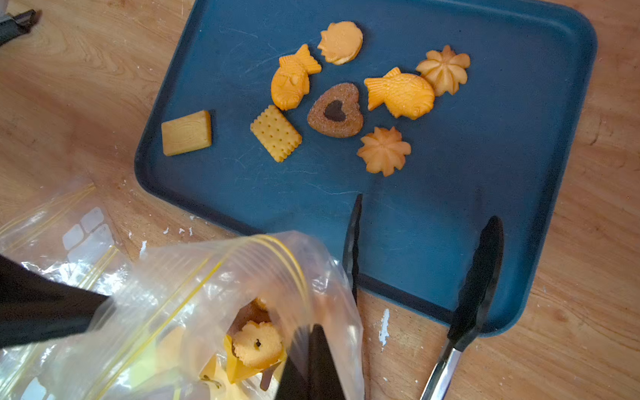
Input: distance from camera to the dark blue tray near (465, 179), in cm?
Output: Approx. 22.8 centimeters
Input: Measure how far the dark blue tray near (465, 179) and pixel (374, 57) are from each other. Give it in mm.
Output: Approx. 137 millimeters
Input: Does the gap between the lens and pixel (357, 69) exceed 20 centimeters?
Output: Yes
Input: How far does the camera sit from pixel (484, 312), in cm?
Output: Approx. 18.5 centimeters
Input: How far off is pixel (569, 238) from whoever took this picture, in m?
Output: Approx. 0.216 meters
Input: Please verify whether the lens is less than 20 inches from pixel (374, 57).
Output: Yes
